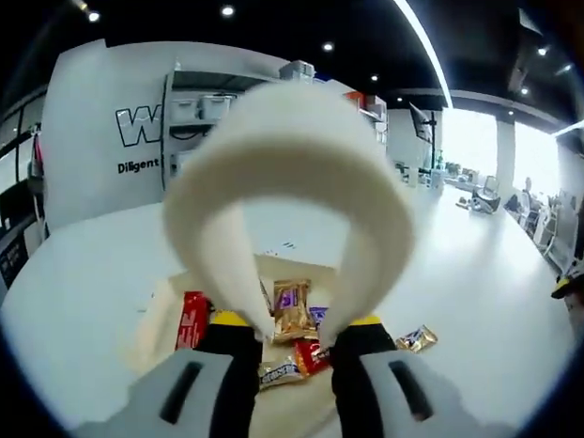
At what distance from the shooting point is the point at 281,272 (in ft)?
0.745

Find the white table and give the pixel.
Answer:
[478,274]

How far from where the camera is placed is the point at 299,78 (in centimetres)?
207.1

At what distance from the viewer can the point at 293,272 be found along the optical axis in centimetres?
22.4

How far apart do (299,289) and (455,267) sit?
0.280 metres

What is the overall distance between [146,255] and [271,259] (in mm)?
248

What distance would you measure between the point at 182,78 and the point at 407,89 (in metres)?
5.090

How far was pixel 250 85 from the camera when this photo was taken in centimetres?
194.8

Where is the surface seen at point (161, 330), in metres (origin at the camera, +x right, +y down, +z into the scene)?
(-0.117, 0.099, 0.128)

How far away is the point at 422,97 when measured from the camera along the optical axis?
3628 millimetres

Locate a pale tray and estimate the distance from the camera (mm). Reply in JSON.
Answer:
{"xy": [163, 319], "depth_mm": 140}

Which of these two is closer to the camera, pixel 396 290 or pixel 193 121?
pixel 396 290

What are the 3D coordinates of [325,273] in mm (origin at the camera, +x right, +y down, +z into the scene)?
(36, 60, 209)

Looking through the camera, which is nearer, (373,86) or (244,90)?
(244,90)

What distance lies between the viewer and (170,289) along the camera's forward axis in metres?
0.176

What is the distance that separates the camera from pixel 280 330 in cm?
14.7

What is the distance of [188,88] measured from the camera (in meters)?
1.685

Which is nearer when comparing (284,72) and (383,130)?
(284,72)

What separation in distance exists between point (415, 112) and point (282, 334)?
6.741 ft
